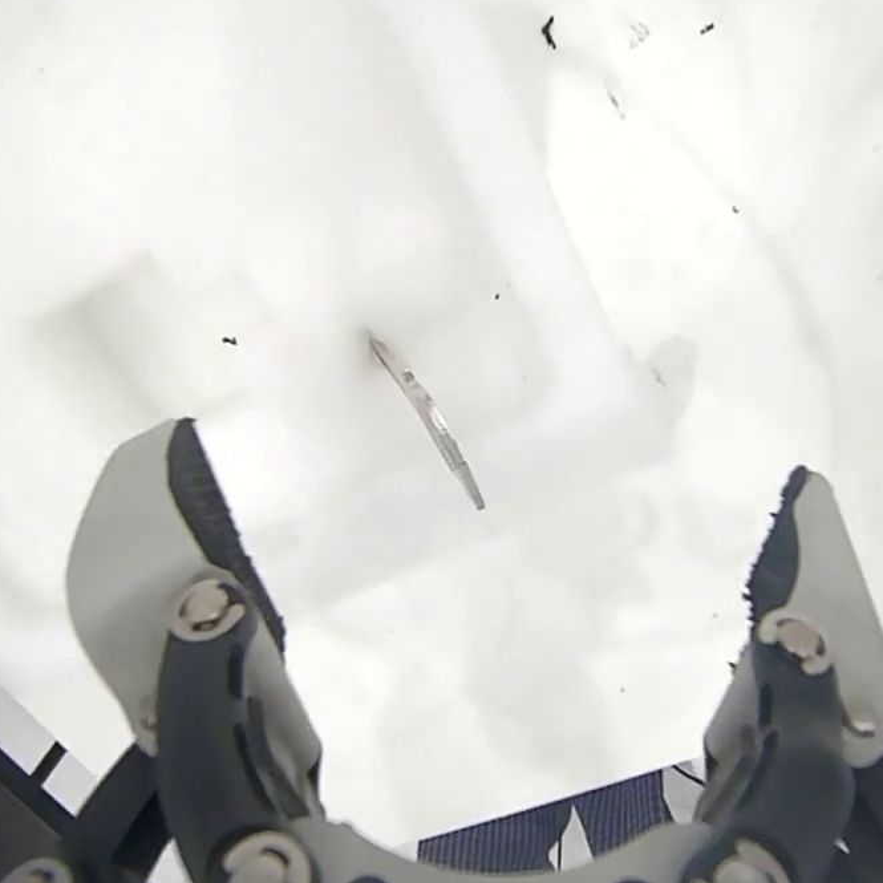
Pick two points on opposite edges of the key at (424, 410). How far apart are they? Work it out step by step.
Actual size ≈ 5.9 cm
Edge pixels: (376, 336), (484, 500)
Size in the image = sqrt((484 - 376)^2 + (500 - 336)^2) = 196 px
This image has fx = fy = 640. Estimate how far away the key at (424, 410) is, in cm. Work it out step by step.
Distance from the camera = focal length * actual size / size in the image = 640 * 5.9 / 196 = 19.3 cm
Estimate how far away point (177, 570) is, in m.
0.09
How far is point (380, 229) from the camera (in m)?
0.17
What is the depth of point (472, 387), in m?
0.19
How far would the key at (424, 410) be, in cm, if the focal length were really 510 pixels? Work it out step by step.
Distance from the camera = focal length * actual size / size in the image = 510 * 5.9 / 196 = 15.4 cm
